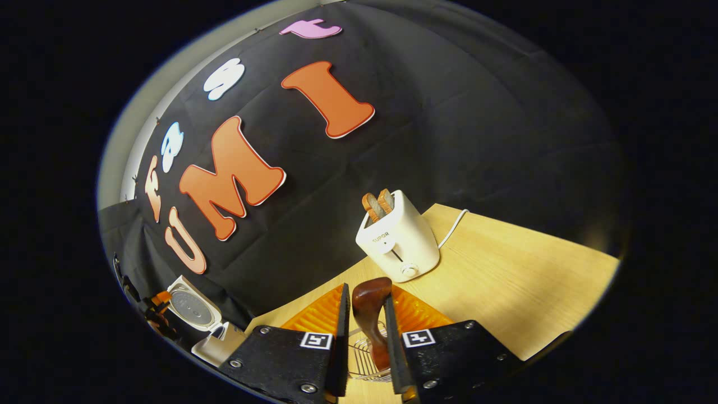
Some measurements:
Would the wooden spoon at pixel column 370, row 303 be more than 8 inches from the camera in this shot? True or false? false
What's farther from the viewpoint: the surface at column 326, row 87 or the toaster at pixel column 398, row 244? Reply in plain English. The surface at column 326, row 87 lies farther out.
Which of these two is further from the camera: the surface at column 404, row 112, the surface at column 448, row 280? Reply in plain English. My answer is the surface at column 404, row 112.
